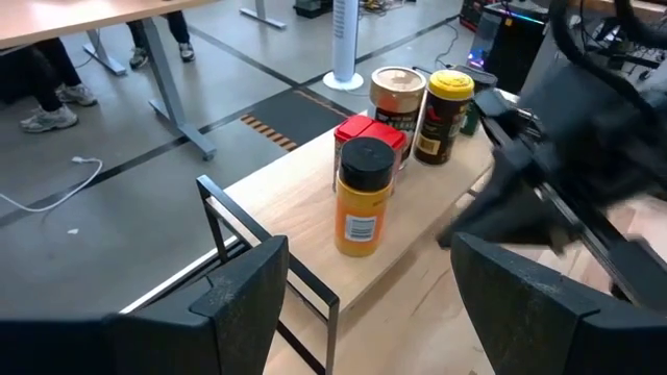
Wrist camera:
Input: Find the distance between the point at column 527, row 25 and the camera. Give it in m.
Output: 2.090 m
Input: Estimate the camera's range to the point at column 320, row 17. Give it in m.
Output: 3.601 m
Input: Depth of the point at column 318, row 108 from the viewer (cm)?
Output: 229.6 cm
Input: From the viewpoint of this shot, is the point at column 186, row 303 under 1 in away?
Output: no
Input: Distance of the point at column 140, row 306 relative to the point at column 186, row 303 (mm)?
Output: 430 mm
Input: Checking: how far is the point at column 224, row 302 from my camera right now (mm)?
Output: 63 mm
